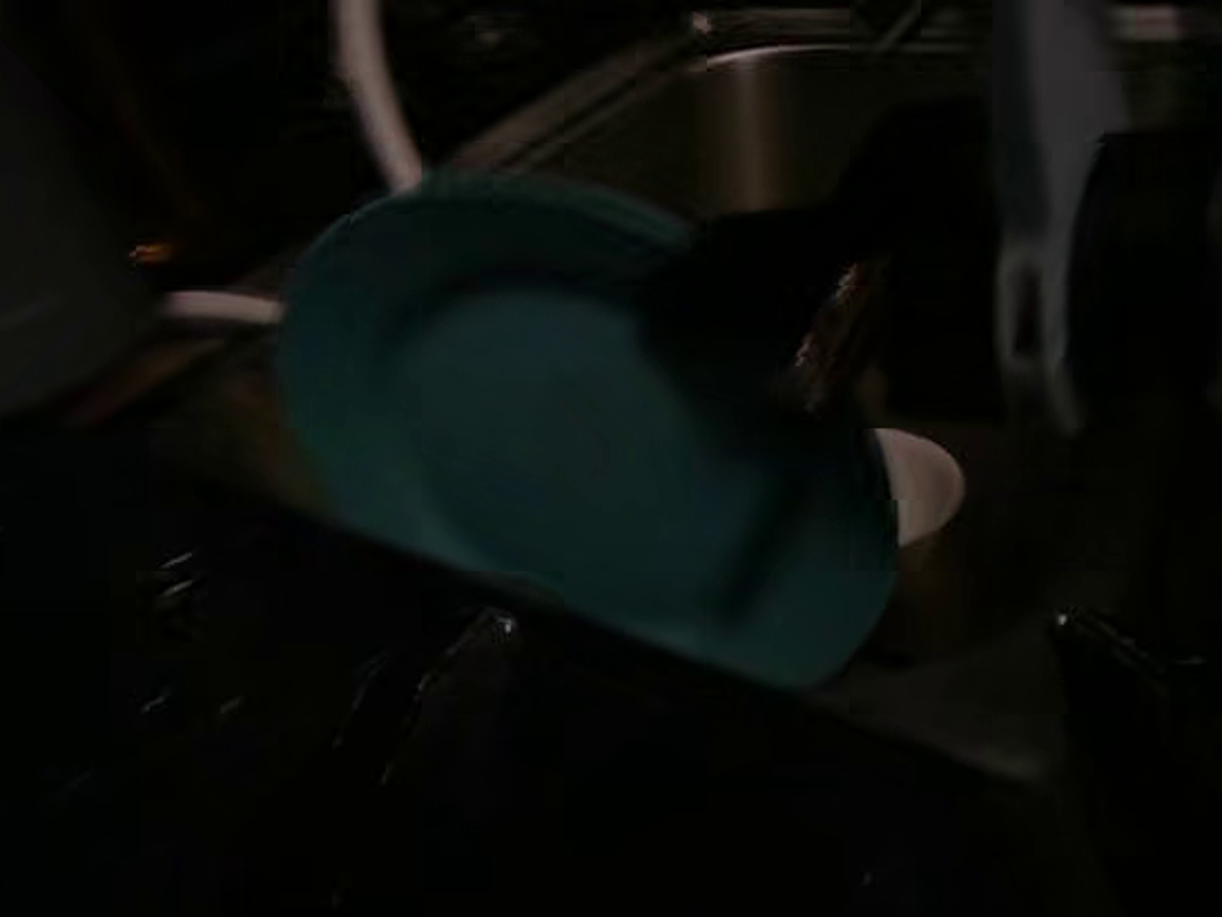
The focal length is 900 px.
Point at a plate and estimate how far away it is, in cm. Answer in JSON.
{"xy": [571, 422], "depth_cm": 28.5}
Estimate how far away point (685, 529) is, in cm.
29.1
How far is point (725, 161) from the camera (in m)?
0.599
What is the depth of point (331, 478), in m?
0.315
